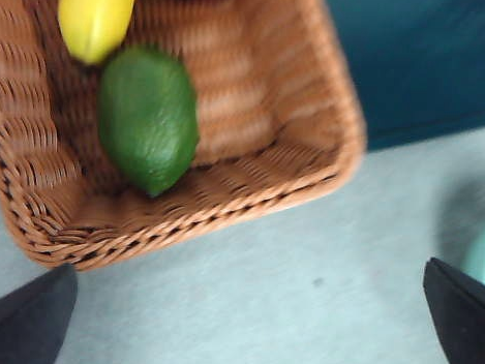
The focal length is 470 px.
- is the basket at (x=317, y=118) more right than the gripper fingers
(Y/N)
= Y.
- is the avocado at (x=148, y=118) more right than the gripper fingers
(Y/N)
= N.
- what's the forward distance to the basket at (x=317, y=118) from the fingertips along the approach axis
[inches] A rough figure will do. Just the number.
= 7
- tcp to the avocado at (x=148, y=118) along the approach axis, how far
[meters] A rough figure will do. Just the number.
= 0.14
